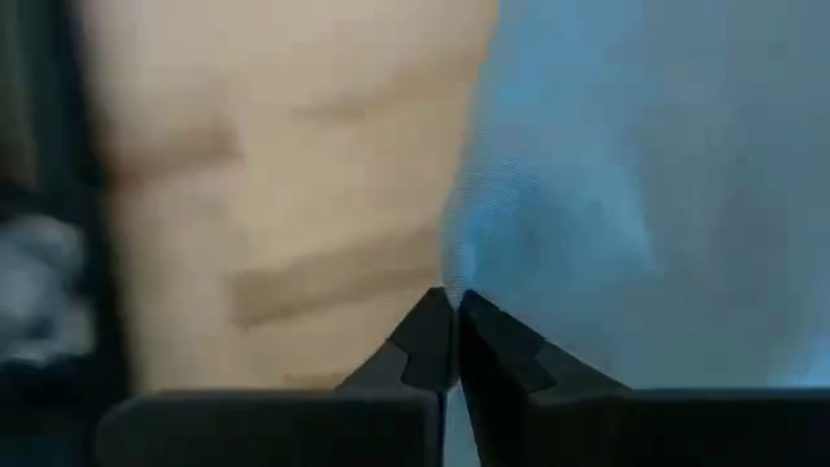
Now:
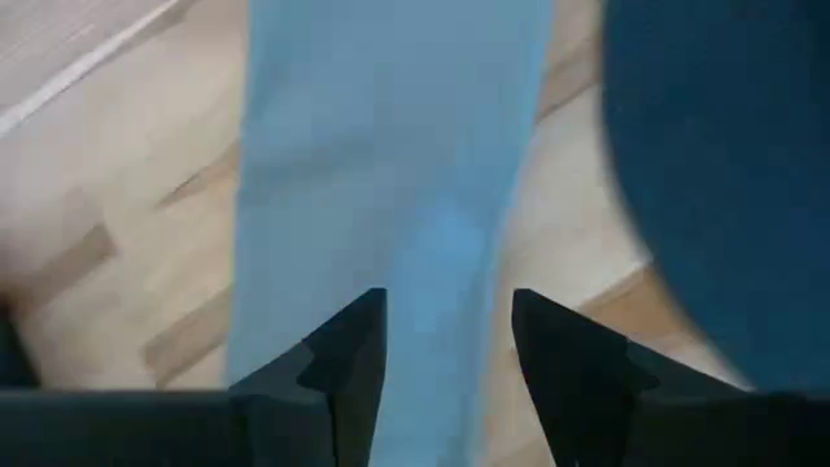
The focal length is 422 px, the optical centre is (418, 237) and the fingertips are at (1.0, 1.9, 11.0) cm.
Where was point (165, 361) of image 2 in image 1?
[257, 304]
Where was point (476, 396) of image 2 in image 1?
out of view
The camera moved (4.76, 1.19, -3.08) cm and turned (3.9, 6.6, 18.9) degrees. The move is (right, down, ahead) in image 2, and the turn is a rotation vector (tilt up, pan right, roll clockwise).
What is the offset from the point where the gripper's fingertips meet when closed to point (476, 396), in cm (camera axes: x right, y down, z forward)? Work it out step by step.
In image 1: out of view, so can't triangulate
Estimated depth ≈ 16.0 cm
Right of the camera = (x - centre x) * depth / focal length = (476 - 418) * 16.0 / 422 = 2.2 cm
Down from the camera = (y - centre y) * depth / focal length = (396 - 237) * 16.0 / 422 = 6.0 cm
From the fingertips = (right, down, depth) - fingertips = (2.2, 6.0, 16.0) - (1.0, 1.9, 11.0) = (1.2, 4.1, 5.0) cm
Between the fingers? no
